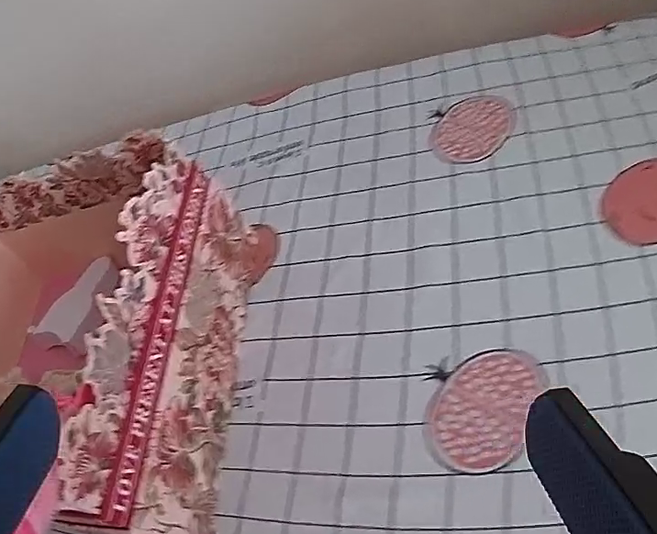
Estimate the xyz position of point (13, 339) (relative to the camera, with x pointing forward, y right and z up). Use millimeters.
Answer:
(429, -268, -66)

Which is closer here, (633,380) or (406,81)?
(633,380)

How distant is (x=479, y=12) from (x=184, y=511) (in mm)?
475

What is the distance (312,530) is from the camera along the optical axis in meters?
0.28

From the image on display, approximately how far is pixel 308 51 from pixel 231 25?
83 mm

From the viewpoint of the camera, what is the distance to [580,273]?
1.000 ft

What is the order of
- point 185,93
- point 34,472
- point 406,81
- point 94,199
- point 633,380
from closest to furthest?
point 34,472
point 633,380
point 94,199
point 406,81
point 185,93

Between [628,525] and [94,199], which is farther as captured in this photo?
[94,199]

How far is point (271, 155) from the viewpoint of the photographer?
46.6cm

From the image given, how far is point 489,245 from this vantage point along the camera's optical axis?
0.34 meters

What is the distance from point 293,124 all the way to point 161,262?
0.23 m

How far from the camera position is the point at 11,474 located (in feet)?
0.28

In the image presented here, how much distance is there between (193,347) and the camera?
0.31 meters

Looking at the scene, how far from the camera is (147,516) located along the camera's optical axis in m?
0.24

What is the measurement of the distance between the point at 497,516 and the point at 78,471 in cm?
19.4

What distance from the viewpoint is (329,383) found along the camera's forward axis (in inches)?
12.82

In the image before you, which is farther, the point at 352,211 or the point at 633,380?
the point at 352,211

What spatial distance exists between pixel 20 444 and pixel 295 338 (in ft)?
0.88

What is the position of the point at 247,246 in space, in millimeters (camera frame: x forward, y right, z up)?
(393, -57, 14)

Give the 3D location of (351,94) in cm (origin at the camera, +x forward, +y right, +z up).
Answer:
(47.5, 2.2, 14.9)

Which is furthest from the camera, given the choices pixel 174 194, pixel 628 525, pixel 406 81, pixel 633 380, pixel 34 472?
pixel 406 81

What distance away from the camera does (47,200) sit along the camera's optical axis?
389 mm

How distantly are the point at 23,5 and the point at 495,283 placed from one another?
0.55 metres
